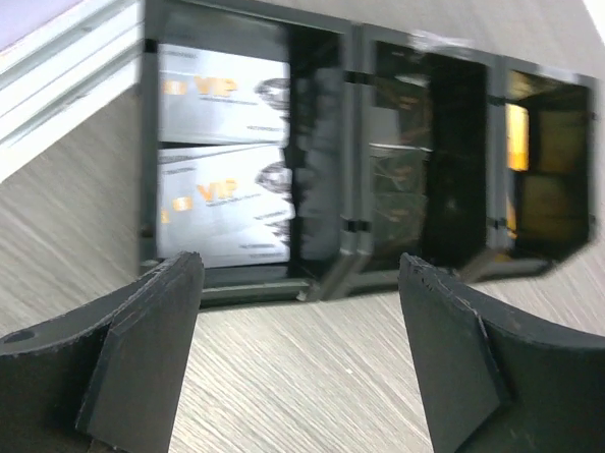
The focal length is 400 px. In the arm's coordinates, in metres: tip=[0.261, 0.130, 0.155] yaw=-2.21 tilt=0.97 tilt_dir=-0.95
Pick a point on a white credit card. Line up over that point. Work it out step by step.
White credit card: pixel (220, 97)
Going straight down, the gripper lands at: (221, 241)
Error right in the image ≈ -0.003 m
Error up in the image ≈ 0.095 m
Image right, in the arm's axes = (cos(yaw), sin(yaw)) = (cos(-2.21), sin(-2.21)) = (-0.597, -0.803)
Image up, in the arm's axes = (-sin(yaw), cos(yaw)) = (0.803, -0.597)
Move = error right · image right + error up · image up = -0.003 · (-0.597, -0.803) + 0.095 · (0.803, -0.597) = (0.078, -0.054) m
Goal = tip + move = (0.261, 0.130) + (0.078, -0.054) = (0.339, 0.076) m
Distance to move = √(0.078² + (-0.054)²) = 0.095 m
Lined up before moving (within 0.02 m)? 0.095 ≥ 0.02, so no
